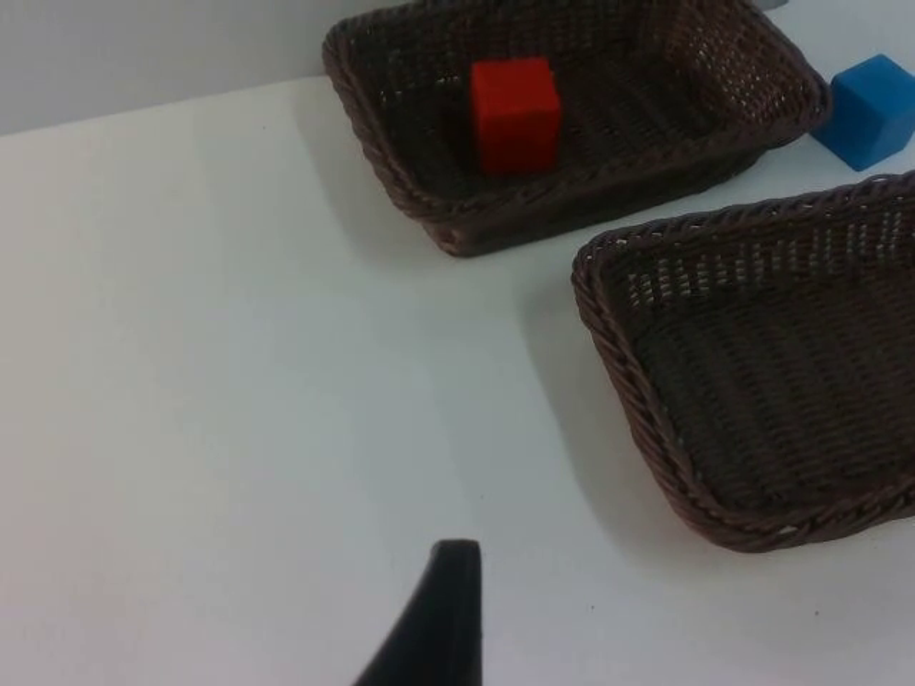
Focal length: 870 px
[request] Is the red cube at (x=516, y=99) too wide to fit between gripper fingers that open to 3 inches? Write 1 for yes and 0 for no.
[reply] 0
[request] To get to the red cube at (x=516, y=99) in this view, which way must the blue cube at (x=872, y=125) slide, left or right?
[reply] left
